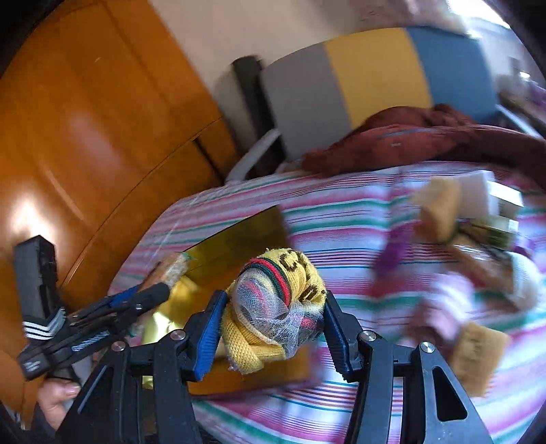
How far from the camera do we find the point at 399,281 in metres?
0.218

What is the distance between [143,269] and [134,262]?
12.6cm

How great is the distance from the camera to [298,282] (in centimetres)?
10.8

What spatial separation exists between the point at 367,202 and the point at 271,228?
0.176 m

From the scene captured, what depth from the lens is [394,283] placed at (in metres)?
0.222

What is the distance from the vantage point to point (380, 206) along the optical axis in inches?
12.68

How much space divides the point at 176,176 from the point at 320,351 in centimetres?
112.9

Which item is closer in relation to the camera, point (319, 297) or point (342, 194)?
point (319, 297)

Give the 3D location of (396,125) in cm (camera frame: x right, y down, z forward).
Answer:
(25.3, -23.2, 32.7)

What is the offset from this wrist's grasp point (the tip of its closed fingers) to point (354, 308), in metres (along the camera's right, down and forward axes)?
(0.097, 0.045, 0.098)

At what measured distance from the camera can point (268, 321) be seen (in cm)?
9.4

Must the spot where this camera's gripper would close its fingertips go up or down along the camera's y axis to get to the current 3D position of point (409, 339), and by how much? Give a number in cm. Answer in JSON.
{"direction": "down", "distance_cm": 6.0}

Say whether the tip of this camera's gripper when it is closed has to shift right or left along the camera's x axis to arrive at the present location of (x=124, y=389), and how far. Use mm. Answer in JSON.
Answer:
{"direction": "left", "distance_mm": 53}

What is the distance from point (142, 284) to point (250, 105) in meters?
1.141

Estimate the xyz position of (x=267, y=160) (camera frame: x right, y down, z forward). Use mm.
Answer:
(-30, -464, 1181)

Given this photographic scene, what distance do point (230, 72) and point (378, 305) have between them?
1480mm

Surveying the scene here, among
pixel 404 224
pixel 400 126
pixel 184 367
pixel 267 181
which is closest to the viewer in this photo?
pixel 184 367

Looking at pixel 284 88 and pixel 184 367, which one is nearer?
pixel 184 367

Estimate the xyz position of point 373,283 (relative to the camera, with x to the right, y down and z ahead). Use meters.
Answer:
(0.128, 0.056, 0.240)

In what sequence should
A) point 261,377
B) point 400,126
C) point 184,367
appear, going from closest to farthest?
point 184,367 → point 261,377 → point 400,126

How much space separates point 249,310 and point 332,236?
249mm

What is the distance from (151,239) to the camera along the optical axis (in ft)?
2.303

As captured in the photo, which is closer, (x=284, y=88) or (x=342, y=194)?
(x=342, y=194)

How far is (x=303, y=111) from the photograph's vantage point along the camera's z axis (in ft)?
2.794

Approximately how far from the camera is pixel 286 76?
2.528 feet

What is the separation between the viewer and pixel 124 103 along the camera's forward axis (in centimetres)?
71.2

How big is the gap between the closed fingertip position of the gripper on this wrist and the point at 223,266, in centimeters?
28.6
